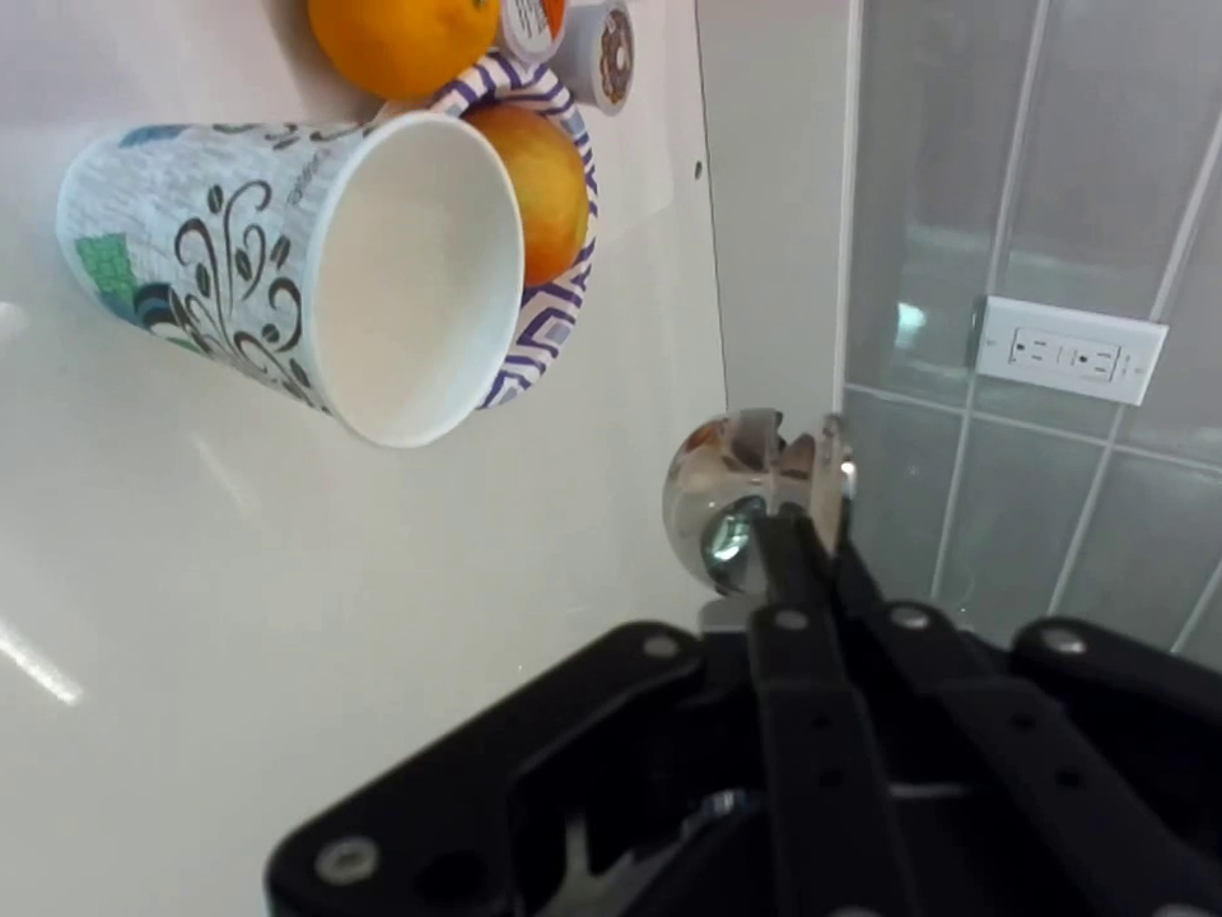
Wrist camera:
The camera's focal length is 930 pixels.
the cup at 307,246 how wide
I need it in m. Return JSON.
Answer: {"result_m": 0.069}
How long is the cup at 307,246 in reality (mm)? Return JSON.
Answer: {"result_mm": 122}
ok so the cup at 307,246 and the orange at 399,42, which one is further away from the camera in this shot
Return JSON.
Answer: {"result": "orange"}
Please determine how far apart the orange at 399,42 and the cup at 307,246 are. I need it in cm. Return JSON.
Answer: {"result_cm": 13.4}
